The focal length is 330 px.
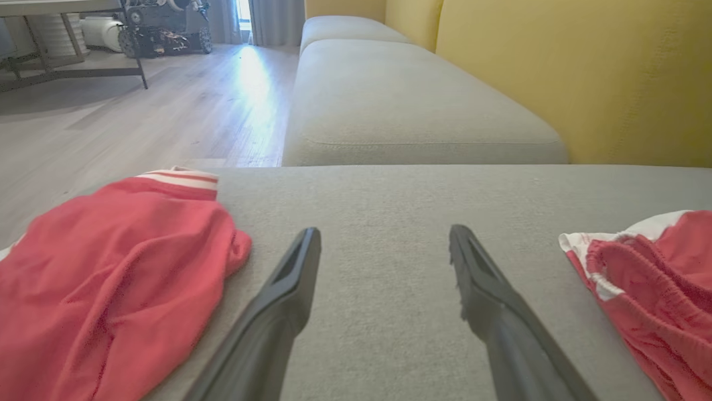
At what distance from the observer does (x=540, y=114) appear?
75.1 centimetres

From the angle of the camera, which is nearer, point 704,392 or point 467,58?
point 704,392

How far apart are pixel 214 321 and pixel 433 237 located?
174 millimetres

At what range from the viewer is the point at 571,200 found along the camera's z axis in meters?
0.329

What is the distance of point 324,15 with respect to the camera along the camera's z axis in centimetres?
258.8

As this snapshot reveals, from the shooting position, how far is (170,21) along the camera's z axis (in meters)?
2.778

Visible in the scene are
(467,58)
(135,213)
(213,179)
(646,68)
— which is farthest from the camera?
(467,58)

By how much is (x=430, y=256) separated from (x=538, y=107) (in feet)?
2.267

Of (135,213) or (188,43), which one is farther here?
(188,43)

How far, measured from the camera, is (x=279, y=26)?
3.331 metres

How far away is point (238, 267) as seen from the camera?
0.793 ft

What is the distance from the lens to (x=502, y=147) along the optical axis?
0.596 m

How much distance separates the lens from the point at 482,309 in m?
0.077

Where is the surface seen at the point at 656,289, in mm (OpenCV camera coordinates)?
(187, 55, 183)

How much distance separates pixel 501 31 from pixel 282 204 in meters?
0.938

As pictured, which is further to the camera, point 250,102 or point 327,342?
point 250,102

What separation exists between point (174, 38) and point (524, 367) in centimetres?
335.2

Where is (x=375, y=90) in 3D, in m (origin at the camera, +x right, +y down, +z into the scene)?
(0.044, -0.240, 0.720)

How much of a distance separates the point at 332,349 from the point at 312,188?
0.642 feet

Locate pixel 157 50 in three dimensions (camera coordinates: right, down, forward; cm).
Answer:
(-157.5, -119.5, 270.8)

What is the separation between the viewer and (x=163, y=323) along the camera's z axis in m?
0.181

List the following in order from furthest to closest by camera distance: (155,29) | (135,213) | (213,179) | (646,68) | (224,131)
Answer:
(155,29) → (224,131) → (646,68) → (213,179) → (135,213)

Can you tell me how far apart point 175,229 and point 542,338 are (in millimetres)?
227
